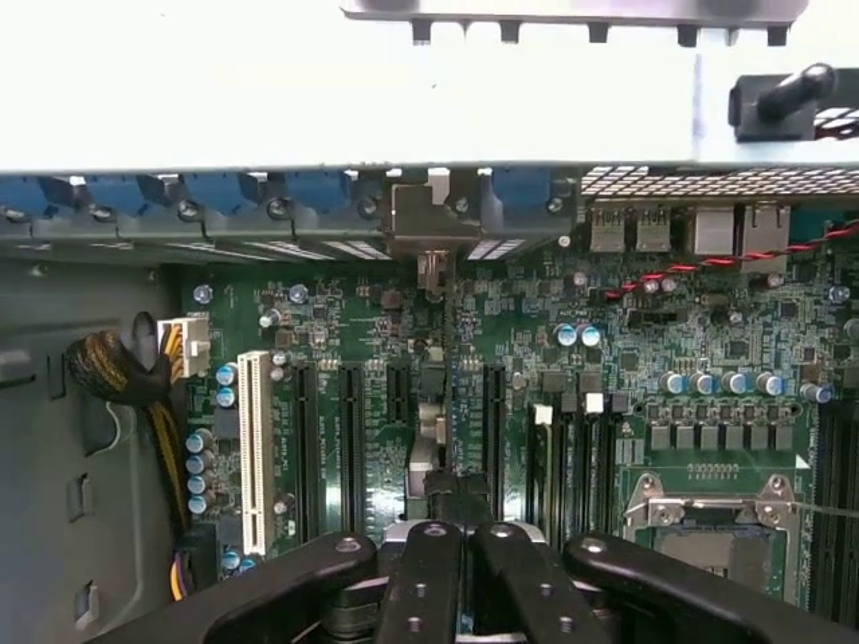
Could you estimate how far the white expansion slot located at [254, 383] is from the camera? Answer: ~21.9cm
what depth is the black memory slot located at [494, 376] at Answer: ~22.2cm
